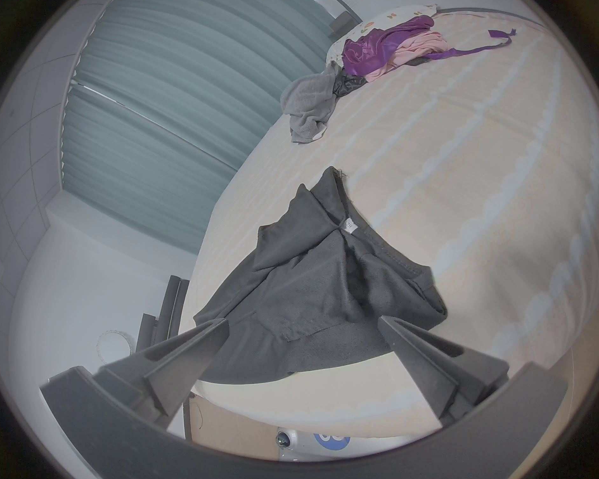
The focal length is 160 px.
Q: What's the z-distance of the surface at (328, 313) from the camera?
A: 15.0 centimetres
Q: Kindly provide the distance between the surface at (190, 290) and the surface at (257, 202).
A: 73.9 centimetres
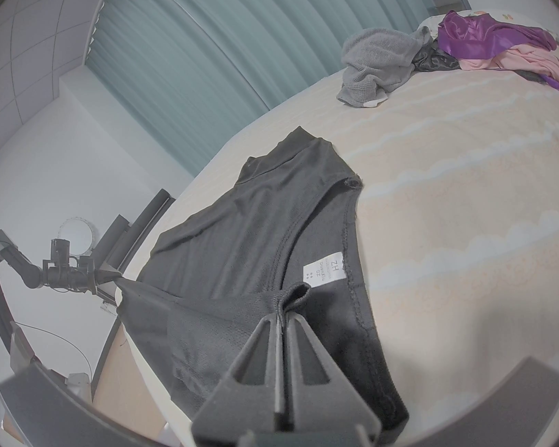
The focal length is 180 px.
Q: What's the z-distance of the surface at (420, 180) from the camera?
A: 11.9 centimetres
Q: Kindly provide the distance between the surface at (284, 127) and the surface at (275, 228).
A: 40.5 centimetres
